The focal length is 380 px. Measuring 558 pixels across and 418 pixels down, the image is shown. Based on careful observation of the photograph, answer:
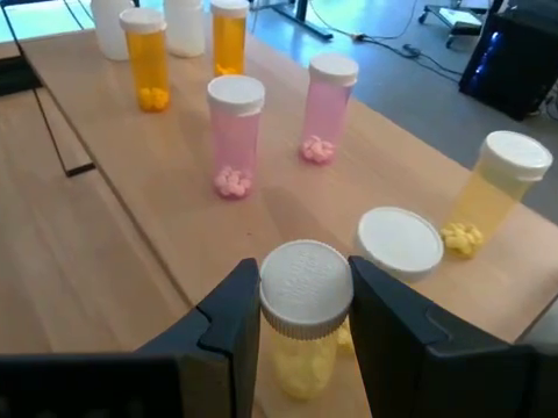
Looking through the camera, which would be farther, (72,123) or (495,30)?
(495,30)

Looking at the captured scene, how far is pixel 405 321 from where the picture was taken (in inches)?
2.70

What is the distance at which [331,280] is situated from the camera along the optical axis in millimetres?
96

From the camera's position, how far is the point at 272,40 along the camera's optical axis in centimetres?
281.7

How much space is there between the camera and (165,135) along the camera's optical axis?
0.794 feet

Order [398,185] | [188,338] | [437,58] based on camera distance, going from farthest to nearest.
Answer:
[437,58] > [398,185] > [188,338]

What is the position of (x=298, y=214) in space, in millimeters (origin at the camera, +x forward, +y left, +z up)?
(207, -10, -3)

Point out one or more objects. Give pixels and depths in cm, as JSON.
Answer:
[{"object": "shelf", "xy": [88, 279], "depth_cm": 32.6}]

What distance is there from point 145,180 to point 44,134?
340mm

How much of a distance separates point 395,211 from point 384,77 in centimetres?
269.6

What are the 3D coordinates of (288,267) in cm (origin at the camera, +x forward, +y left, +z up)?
(10.0, -0.3, -1.5)

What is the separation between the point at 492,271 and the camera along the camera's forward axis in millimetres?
193

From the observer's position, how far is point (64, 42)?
1.031 feet

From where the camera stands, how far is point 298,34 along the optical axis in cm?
294.7

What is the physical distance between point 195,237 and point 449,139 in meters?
2.214

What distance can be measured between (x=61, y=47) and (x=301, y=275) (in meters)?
0.324

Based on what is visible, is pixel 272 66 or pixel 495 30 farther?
pixel 495 30

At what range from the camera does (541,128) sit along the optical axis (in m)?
2.351
